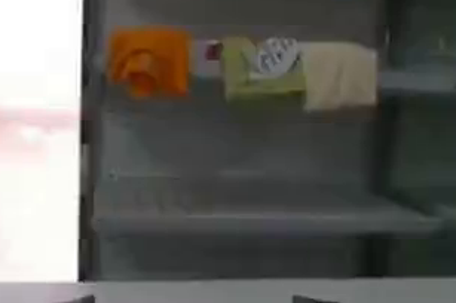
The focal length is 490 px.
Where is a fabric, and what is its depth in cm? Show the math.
Pixel: (340, 72)
Edges: (339, 42), (339, 107)
Size in the image = 107 - 42 = 65 px
Real size: about 15.3 cm
Depth = focal length * real size / size in the image = 490 * 15.3 / 65 = 115.3 cm
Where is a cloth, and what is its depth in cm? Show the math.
Pixel: (146, 66)
Edges: (109, 63), (187, 63)
Size in the image = 187 - 109 = 78 px
Real size: about 17.2 cm
Depth = focal length * real size / size in the image = 490 * 17.2 / 78 = 108.1 cm
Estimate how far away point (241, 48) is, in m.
1.108
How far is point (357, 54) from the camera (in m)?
1.150
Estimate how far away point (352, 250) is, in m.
1.624
